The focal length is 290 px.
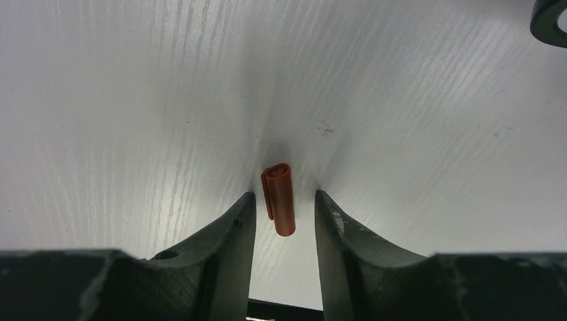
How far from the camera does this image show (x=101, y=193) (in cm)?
14.7

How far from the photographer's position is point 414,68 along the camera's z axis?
11.2 centimetres

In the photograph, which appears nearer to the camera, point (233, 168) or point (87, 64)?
point (87, 64)

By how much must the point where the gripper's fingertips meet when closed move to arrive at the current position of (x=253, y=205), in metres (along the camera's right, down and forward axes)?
(-0.014, 0.001, -0.019)

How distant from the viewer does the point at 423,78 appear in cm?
11.4

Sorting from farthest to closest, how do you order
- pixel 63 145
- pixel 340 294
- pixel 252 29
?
1. pixel 63 145
2. pixel 252 29
3. pixel 340 294

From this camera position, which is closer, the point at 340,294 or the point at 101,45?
the point at 340,294

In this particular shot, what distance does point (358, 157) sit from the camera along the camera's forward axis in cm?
13.6

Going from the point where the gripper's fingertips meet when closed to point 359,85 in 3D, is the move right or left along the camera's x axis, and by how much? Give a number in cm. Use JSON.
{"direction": "right", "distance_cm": 3.0}

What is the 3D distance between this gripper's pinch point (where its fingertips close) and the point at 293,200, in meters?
0.005

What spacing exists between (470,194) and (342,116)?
3.34 inches

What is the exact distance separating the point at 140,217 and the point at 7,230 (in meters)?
0.079

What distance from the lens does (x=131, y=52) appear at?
0.107 meters

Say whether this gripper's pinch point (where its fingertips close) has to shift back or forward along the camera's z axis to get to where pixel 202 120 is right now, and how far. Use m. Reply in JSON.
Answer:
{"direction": "back", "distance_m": 0.026}

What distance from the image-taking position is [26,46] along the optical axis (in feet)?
0.348

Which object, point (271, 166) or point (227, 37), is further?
point (271, 166)

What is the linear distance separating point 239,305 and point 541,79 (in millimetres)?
143

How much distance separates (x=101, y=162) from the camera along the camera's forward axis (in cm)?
13.6

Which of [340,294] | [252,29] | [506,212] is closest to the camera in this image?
[340,294]

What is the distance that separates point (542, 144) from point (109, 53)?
18.9 centimetres

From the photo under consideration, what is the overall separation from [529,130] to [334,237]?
0.109 m

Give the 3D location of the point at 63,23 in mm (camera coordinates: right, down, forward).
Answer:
(-80, -49, 102)

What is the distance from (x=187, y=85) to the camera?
0.115 m

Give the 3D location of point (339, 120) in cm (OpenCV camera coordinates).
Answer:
(2.2, -1.8, 12.4)

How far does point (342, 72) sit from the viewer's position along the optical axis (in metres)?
0.113

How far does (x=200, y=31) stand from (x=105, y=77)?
0.044 metres

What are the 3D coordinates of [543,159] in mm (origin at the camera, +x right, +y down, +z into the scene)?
(123, -1, 137)
